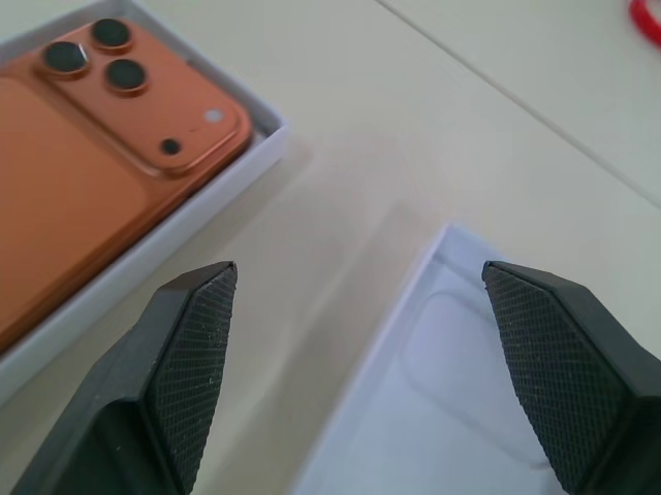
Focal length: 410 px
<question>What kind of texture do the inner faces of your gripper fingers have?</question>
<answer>A fine grid-like texture</answer>
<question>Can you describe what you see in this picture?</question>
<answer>Two dark gripper fingers are over a pale surface, with an orange phone in a white box at the upper left, an open white tray or box lid at the lower right, and part of a red object at the top right corner.</answer>
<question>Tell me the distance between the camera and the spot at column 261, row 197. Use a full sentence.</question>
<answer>Relative to the camera, the spot at column 261, row 197 sits at a depth of 169 mm.</answer>
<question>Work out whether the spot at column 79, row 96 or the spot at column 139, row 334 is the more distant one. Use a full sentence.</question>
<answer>Out of the spot at column 79, row 96 and the spot at column 139, row 334, the one further from the camera is the spot at column 79, row 96.</answer>
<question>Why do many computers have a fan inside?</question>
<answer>The fan moves air over hot parts to keep them from overheating.</answer>
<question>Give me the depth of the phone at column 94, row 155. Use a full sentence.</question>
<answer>The phone at column 94, row 155 appears at a camera distance of 140 mm.</answer>
